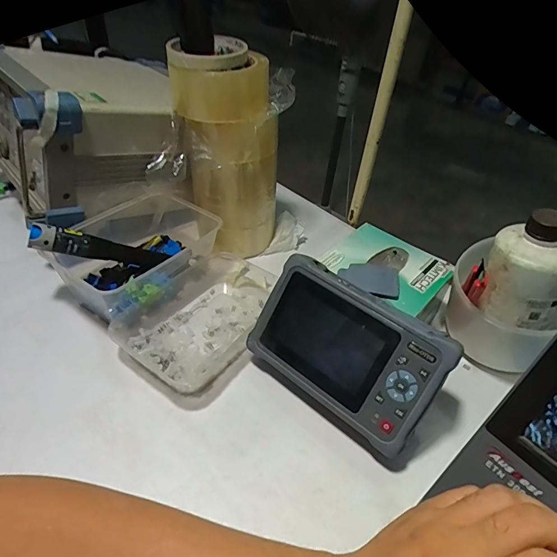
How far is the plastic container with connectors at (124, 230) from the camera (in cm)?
48.9
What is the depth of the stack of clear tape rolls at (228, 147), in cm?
49.4
